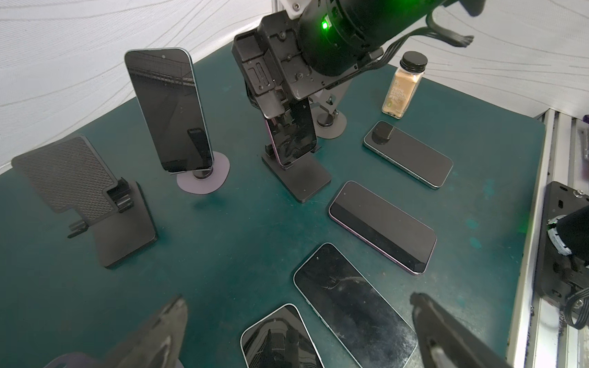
| extra camera distance the spice bottle near <402, 86> compared to the spot at pixel <446, 256> | 89 mm |
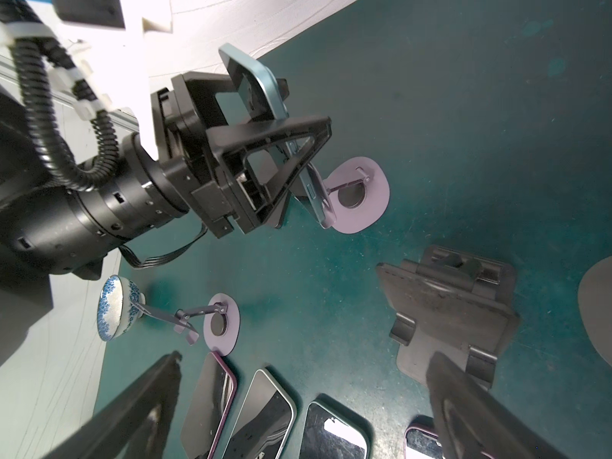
| extra camera distance the phone near <259, 85> compared to the spot at pixel <441, 410> | 55 mm |
